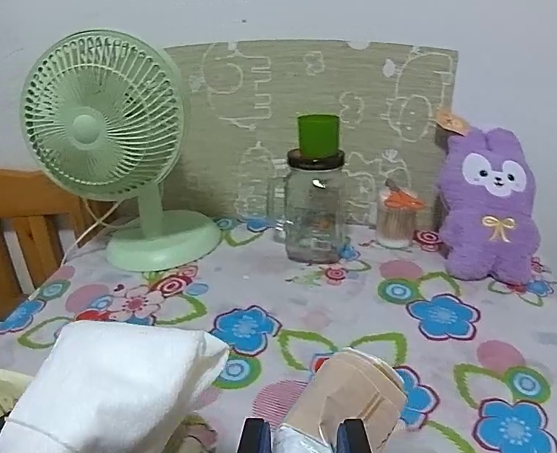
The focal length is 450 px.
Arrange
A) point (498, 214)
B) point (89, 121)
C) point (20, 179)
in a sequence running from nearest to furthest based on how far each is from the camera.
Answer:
point (89, 121) < point (498, 214) < point (20, 179)

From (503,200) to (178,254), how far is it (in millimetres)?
438

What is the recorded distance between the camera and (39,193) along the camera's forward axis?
2.489ft

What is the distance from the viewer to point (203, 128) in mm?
702

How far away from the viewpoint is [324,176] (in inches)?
21.57

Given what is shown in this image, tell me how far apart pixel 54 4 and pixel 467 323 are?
0.802 metres

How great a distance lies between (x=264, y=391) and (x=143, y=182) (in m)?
0.300

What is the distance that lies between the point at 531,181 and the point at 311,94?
1.103ft

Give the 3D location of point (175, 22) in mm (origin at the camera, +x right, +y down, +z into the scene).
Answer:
(-159, -322, 637)

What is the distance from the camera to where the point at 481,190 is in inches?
21.25

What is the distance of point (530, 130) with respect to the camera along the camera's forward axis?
23.37 inches

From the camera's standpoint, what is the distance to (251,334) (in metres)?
0.456

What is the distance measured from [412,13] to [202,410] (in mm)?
569

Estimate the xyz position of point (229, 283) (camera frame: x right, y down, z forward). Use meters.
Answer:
(-0.061, 0.070, 0.554)

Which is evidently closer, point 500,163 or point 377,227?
point 500,163

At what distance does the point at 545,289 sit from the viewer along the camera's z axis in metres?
0.520

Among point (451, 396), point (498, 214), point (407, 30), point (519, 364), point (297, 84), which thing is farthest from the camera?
point (297, 84)

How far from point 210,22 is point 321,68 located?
0.593 feet

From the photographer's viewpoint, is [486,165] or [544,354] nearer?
[544,354]

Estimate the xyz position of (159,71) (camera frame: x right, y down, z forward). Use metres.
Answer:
(-0.130, -0.174, 0.464)

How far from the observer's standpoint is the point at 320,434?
0.113 metres

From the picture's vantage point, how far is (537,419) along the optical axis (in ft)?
1.055
